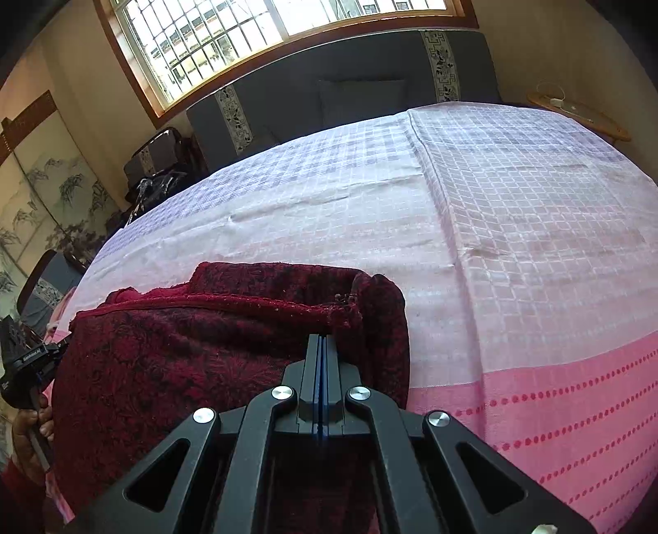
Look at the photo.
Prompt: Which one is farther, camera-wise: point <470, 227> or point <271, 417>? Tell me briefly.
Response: My answer is point <470, 227>.

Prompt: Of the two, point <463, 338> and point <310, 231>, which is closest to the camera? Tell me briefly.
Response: Point <463, 338>, it seems.

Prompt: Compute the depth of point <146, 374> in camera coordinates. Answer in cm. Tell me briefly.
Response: Maybe 11 cm.

